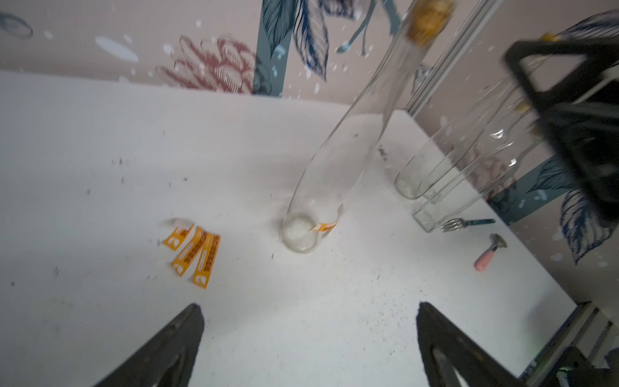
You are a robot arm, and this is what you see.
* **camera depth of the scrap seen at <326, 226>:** 29.3 cm
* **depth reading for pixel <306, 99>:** 69.6 cm
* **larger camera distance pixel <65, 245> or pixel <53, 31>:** pixel <53, 31>
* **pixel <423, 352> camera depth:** 9.1 cm
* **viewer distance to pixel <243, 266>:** 31.7 cm
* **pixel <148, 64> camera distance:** 47.4 cm
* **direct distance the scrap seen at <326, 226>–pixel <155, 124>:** 38.0 cm
